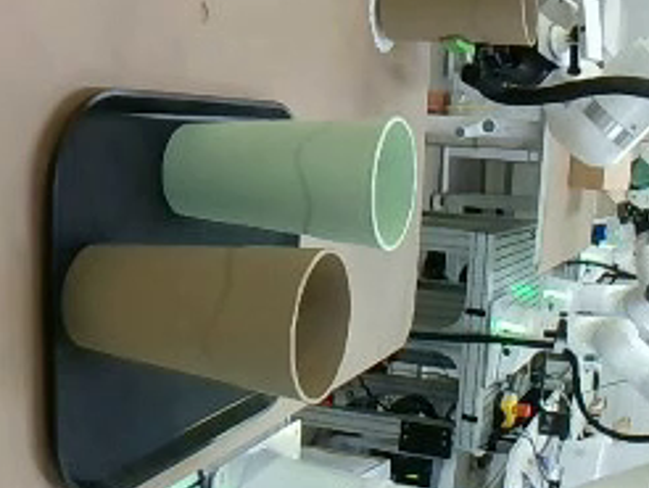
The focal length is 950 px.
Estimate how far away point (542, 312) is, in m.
2.736
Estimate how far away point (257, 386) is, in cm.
51.7
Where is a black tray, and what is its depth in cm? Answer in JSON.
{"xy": [125, 423], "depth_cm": 64.2}
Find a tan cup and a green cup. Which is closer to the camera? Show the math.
Tan cup: at (241, 317), depth ≈ 50.1 cm
Green cup: at (336, 180), depth ≈ 58.1 cm
Comparison: 50.1 < 58.1
Answer: tan cup
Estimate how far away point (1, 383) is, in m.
0.519
